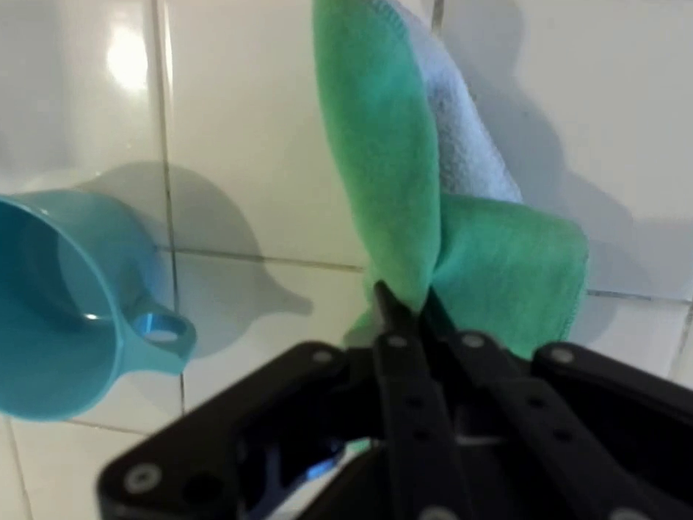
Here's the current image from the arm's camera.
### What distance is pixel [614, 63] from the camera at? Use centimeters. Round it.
20 centimeters.

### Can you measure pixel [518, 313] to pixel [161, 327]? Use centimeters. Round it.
14 centimeters.

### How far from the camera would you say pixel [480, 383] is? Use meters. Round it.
0.11 meters.

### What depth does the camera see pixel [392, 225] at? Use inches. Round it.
6 inches.

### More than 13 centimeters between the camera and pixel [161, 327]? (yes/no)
Yes.

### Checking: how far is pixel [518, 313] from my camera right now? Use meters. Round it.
0.16 meters.

